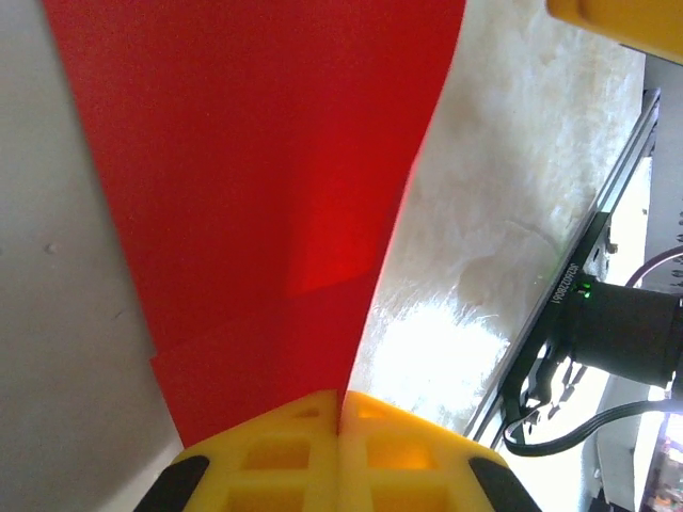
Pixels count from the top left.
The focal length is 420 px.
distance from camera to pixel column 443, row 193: 161 mm.
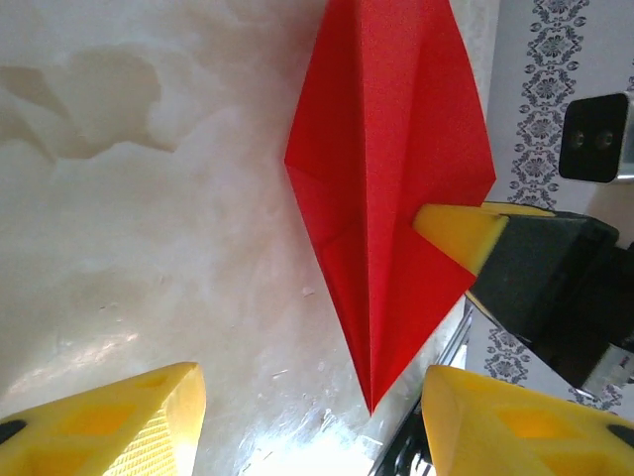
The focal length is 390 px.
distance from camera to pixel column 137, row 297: 115 mm.
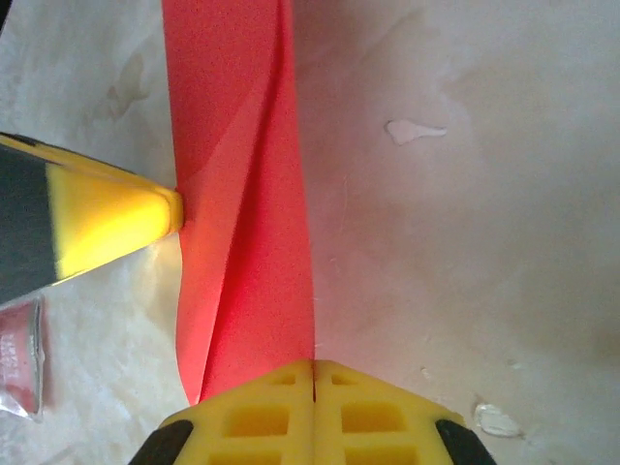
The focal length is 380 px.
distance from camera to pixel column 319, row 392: 73 mm.
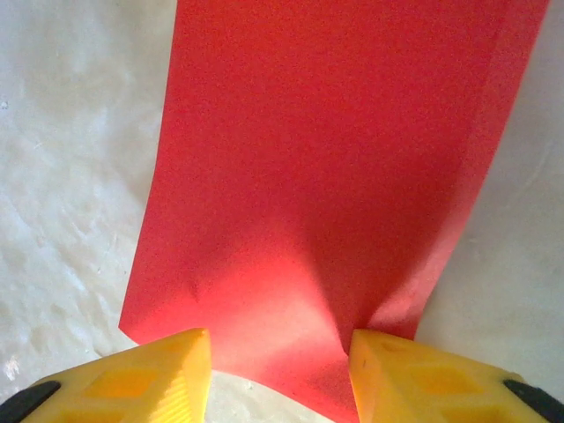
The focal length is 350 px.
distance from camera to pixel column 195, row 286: 118 mm.
